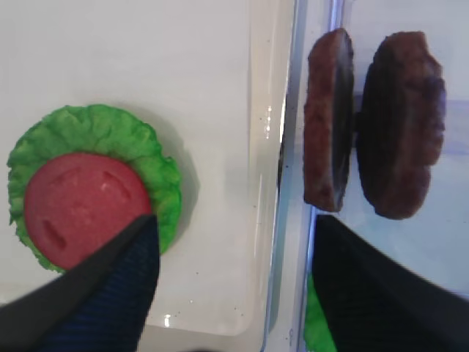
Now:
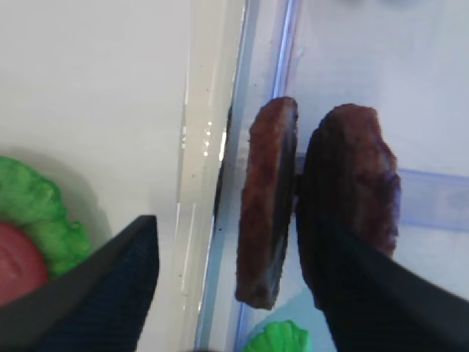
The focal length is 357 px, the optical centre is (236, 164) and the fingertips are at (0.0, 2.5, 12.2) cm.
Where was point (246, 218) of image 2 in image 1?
[309, 127]
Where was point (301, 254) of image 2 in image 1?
[362, 180]
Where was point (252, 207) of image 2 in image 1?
[314, 116]
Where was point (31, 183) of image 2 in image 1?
[133, 127]
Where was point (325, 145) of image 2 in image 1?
[379, 74]
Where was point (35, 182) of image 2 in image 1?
[136, 125]
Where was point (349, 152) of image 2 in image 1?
[398, 68]
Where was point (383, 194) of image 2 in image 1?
[429, 94]
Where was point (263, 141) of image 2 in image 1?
[320, 62]
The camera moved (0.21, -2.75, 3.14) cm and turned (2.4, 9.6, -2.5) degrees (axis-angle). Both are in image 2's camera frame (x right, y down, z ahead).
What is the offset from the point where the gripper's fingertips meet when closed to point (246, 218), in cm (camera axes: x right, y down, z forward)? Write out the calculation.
In image 1: (309, 127)
Lens distortion: small
Corrected for the turn = (309, 127) rotated by (-2.4, -9.6, 2.5) degrees = (249, 145)
Parallax in y = 145 − 218 = -73 px
Pixels from centre = 145 − 164 = -19 px
Depth = (focal length × move down − pixels from centre × move ahead) / parallax = (357 × (-2.75) − (-19) × 3.14) / (-73) = (-981.75 − (-59.66)) / (-73) = -922.09 / (-73) = 12.6 cm
Right of the camera = (x − centre x) × depth / focal length = (246 − 236) × 12.6 / 357 = 0.4 cm
Down from the camera = (y − centre y) × depth / focal length = (218 − 164) × 12.6 / 357 = 1.9 cm
Offset = (right, down, depth) − fingertips = (0.4, 1.9, 12.6) − (0.0, 2.5, 12.2) = (0.4, -0.6, 0.4) cm
Would closing now pinch that exact spot? maybe
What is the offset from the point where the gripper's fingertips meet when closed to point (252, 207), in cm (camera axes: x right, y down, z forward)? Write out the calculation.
In image 1: (314, 116)
Lens distortion: small
Corrected for the turn = (314, 116) rotated by (-2.4, -9.6, 2.5) degrees = (254, 134)
Parallax in y = 134 − 207 = -73 px
Pixels from centre = 134 − 164 = -30 px
Depth = (focal length × move down − pixels from centre × move ahead) / parallax = (357 × (-2.75) − (-30) × 3.14) / (-73) = (-981.75 − (-94.2)) / (-73) = -887.55 / (-73) = 12.2 cm
Right of the camera = (x − centre x) × depth / focal length = (252 − 236) × 12.2 / 357 = 0.5 cm
Down from the camera = (y − centre y) × depth / focal length = (207 − 164) × 12.2 / 357 = 1.5 cm
Offset = (right, down, depth) − fingertips = (0.5, 1.5, 12.2) − (0.0, 2.5, 12.2) = (0.5, -1.0, 0.0) cm
Would closing now pinch that exact spot? maybe
